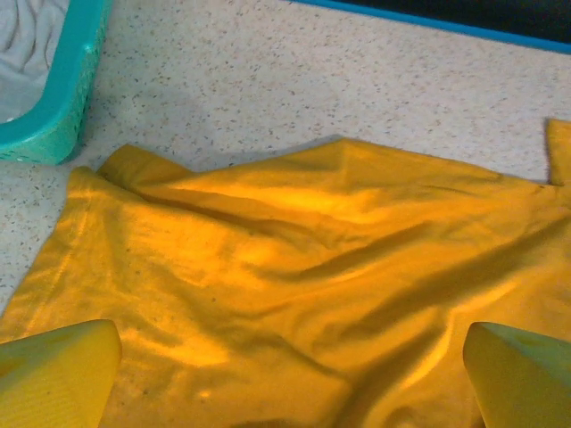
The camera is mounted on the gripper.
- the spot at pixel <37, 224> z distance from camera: 0.25 m
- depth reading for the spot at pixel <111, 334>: 0.09 m
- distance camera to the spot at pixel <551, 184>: 0.33 m
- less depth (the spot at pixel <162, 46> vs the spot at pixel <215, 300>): the spot at pixel <215, 300>
